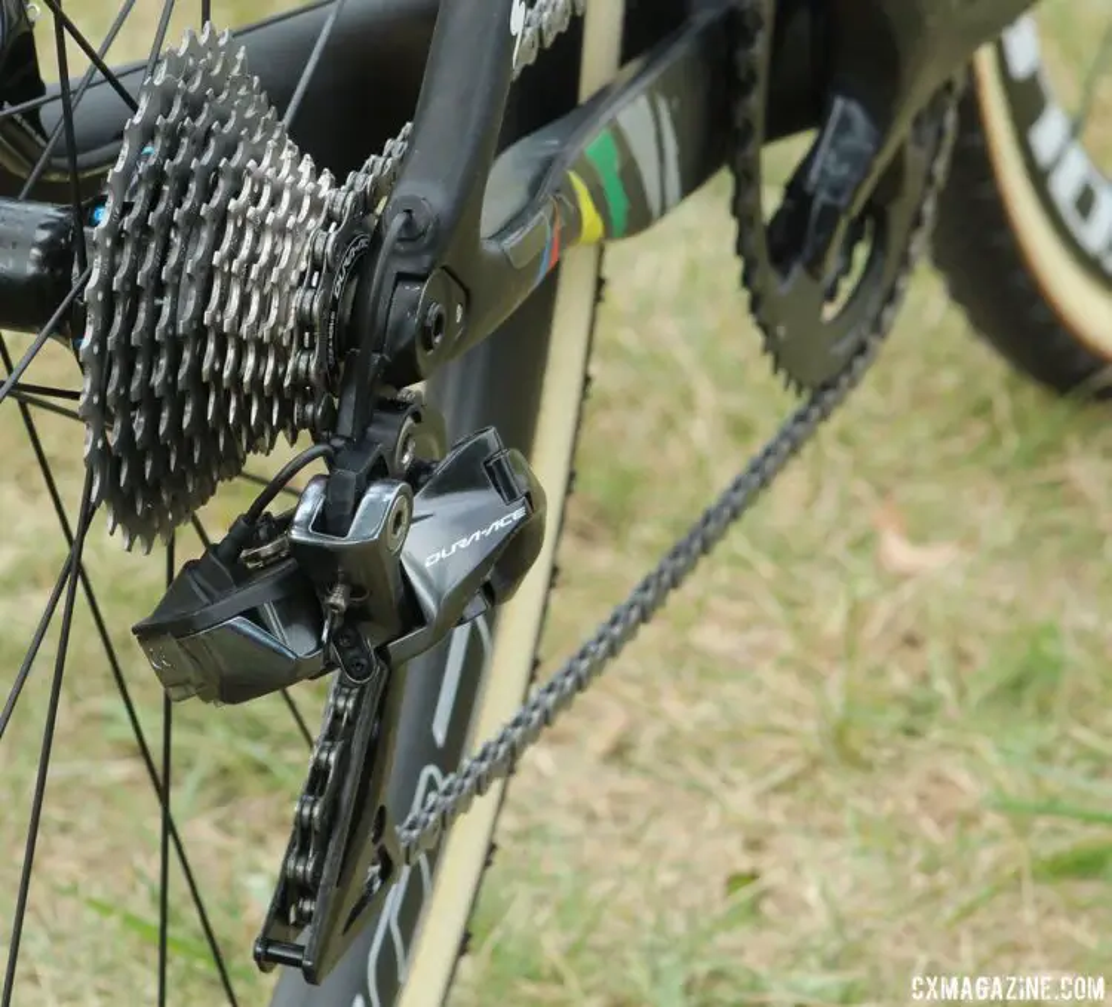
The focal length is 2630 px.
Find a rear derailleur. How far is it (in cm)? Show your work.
Pixel: (356, 628)
Opposite edges: (258, 961), (418, 401)
Span in the image = sqrt((418 - 258)^2 + (961 - 401)^2) = 582 px
Actual span ≈ 14.7 cm
Distance = focal length * actual span / span in the image = 2630 * 14.7 / 582 = 66.4 cm
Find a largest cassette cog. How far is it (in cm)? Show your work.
Pixel: (196, 289)
Opposite edges: (165, 534), (227, 36)
Span in the image = sqrt((227 - 165)^2 + (534 - 36)^2) = 502 px
Actual span ≈ 12.1 cm
Distance = focal length * actual span / span in the image = 2630 * 12.1 / 502 = 63.4 cm
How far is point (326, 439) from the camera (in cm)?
66.4
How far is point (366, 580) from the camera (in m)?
0.642
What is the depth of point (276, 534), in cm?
66.2
